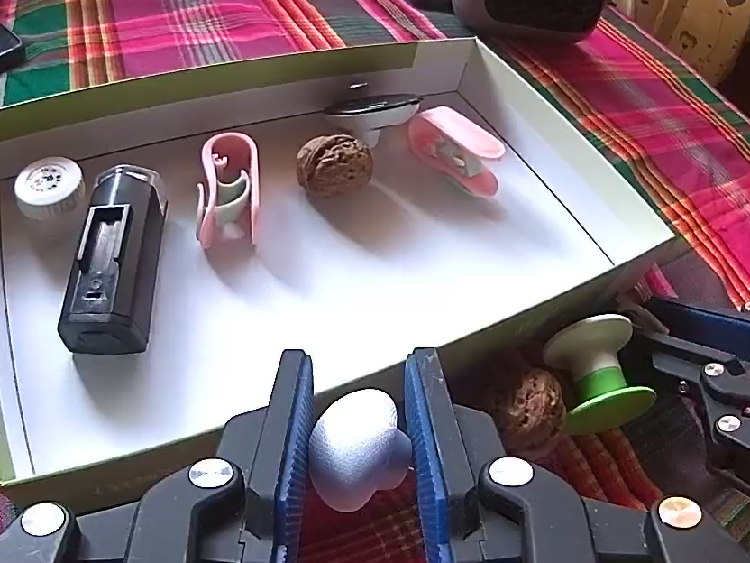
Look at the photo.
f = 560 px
Question: Width of the pink clip near 444,139 please.
A) 50 millimeters B) 96 millimeters C) 186 millimeters D) 26 millimeters
Answer: D

Question: How long is it, the pink clip near 444,139?
A) 39 millimeters B) 25 millimeters
Answer: A

Question: From where this photo was taken, how far away is the pink clip near 444,139?
A) 166 millimeters B) 236 millimeters C) 474 millimeters D) 334 millimeters
Answer: B

